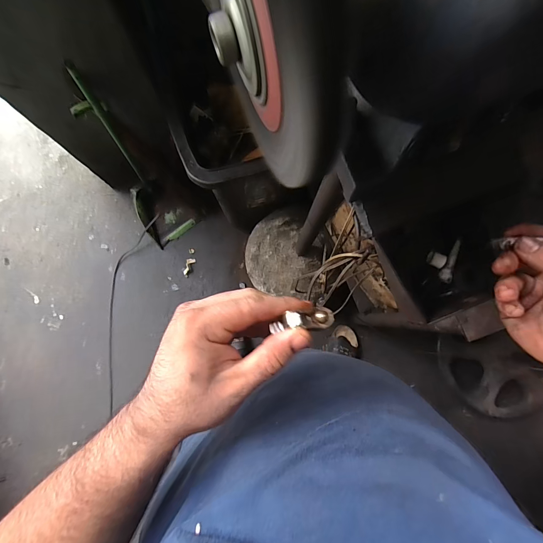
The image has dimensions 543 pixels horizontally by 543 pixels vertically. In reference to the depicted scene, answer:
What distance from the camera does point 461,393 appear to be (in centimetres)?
125.5

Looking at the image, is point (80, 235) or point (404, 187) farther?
point (80, 235)

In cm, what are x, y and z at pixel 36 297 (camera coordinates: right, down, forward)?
(-111.7, 12.4, 145.8)

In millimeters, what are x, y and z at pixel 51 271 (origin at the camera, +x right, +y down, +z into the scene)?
(-1045, 1, 1459)

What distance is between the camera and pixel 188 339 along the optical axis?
0.636 ft

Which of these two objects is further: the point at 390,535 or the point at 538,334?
the point at 538,334

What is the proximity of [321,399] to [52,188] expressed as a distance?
5.960 ft

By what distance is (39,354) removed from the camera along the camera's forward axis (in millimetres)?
1506

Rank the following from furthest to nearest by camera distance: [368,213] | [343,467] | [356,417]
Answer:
[368,213] > [356,417] > [343,467]

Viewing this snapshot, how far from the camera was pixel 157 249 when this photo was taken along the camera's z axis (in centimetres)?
140.9

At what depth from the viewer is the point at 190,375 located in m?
0.191

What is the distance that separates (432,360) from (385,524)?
4.153 ft

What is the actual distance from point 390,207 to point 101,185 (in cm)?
157.7

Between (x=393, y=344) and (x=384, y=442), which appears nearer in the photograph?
(x=384, y=442)

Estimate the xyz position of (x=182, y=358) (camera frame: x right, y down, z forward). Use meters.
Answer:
(-0.056, 0.055, 0.193)

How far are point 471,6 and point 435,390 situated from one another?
1438 millimetres

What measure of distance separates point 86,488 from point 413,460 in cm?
22.3

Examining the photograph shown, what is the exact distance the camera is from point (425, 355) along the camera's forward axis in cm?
128.4

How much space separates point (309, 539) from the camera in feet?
0.586

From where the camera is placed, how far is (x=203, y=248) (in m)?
1.397

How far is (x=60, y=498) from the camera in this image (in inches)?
8.41

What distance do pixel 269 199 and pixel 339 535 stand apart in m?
0.993

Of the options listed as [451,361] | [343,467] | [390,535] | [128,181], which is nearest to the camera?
[390,535]
